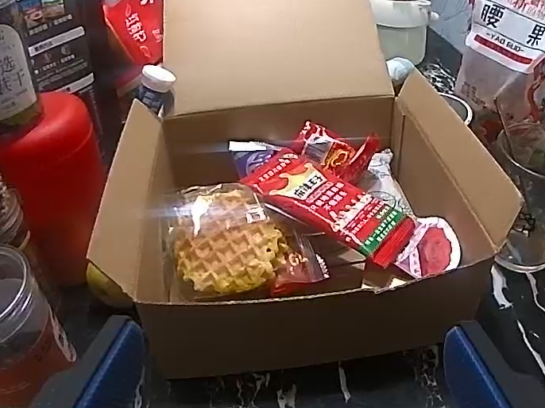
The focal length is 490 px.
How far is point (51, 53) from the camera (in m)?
0.408
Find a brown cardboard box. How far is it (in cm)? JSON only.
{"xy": [271, 41], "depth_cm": 49.4}
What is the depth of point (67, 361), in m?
0.303
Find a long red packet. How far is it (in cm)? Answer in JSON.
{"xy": [288, 181], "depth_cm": 39.1}
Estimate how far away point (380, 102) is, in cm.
48.4
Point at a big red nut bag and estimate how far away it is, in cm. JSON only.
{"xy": [527, 5], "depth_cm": 45.2}
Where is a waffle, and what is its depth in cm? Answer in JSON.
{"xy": [226, 249], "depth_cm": 37.1}
